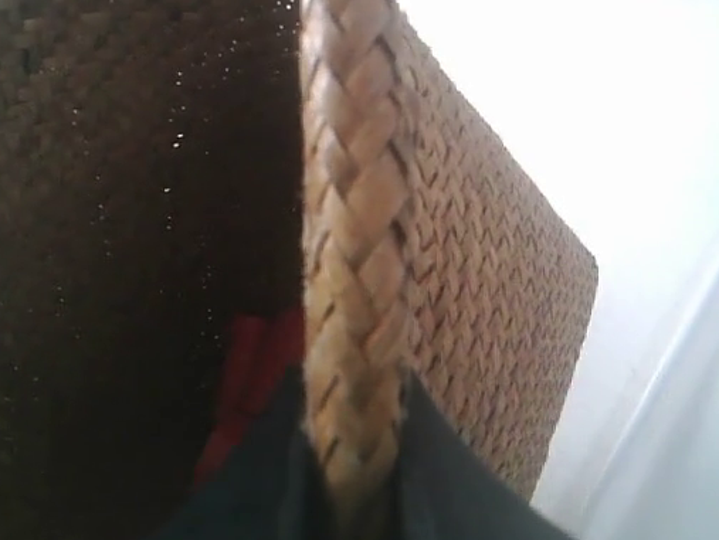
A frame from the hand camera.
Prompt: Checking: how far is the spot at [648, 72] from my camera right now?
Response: About 21 inches

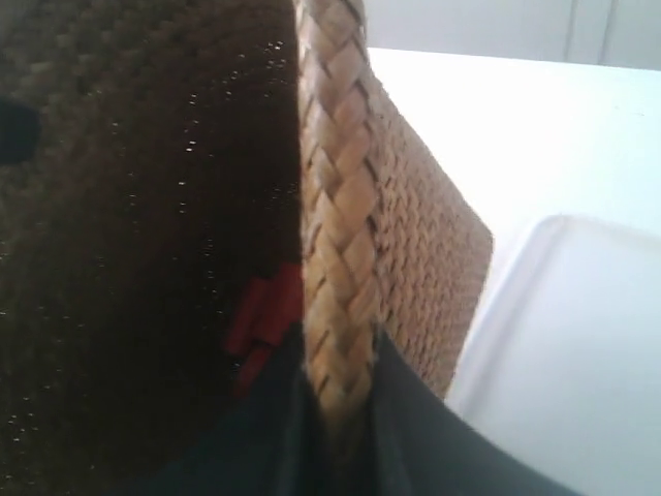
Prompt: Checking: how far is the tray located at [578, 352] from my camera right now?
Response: About 15 inches

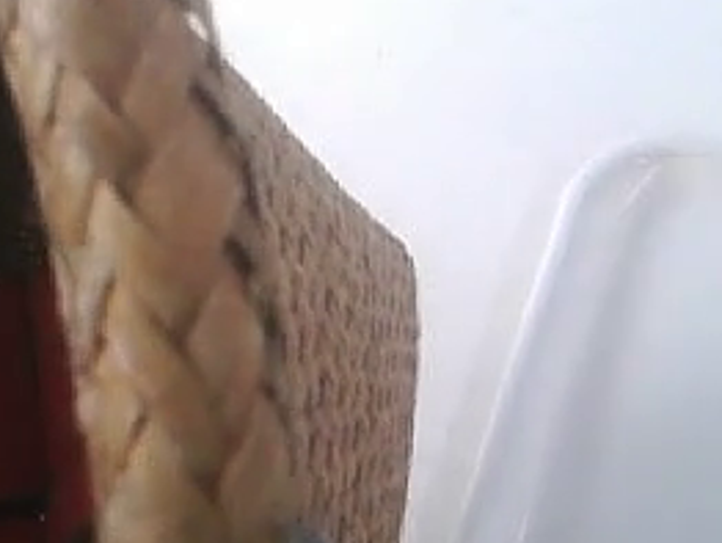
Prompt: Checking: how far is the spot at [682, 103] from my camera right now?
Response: About 17 inches

